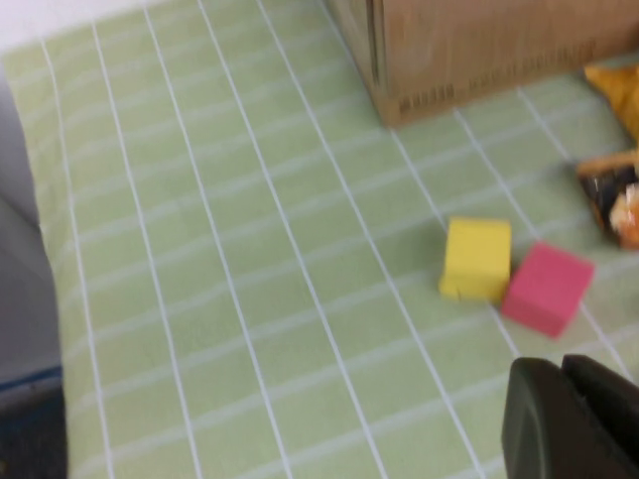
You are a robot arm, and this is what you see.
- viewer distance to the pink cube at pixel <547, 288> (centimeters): 35.0
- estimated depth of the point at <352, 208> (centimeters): 44.1
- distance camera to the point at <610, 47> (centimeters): 46.7
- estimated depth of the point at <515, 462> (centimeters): 10.6
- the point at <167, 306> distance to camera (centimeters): 41.9
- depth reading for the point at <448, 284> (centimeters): 38.4
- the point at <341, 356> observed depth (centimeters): 38.4
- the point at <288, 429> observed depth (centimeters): 36.5
